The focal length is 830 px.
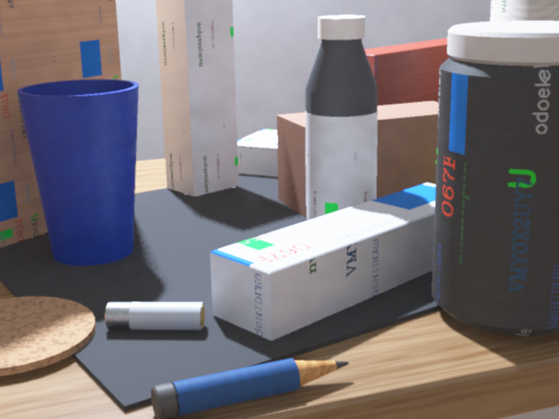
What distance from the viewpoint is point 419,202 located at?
1.702 feet

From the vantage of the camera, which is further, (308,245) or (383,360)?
(308,245)

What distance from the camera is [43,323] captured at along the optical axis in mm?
434

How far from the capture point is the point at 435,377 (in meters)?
0.385

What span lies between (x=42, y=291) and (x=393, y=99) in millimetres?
413

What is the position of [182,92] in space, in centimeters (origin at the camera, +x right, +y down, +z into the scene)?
(-7.8, -9.3, 66.0)

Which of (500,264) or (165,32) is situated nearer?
(500,264)

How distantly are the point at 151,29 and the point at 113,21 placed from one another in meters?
0.431

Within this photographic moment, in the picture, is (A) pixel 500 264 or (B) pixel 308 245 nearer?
(A) pixel 500 264

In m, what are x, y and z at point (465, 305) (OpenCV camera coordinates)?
(0.095, 0.049, 0.423)

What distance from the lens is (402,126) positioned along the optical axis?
2.061ft

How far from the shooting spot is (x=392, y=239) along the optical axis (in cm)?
47.2

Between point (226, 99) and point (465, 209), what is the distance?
12.39 inches

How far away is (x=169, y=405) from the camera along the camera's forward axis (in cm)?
34.7

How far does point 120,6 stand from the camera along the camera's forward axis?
1016 millimetres

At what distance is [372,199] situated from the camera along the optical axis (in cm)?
54.9

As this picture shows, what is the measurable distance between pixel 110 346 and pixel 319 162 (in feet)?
0.631
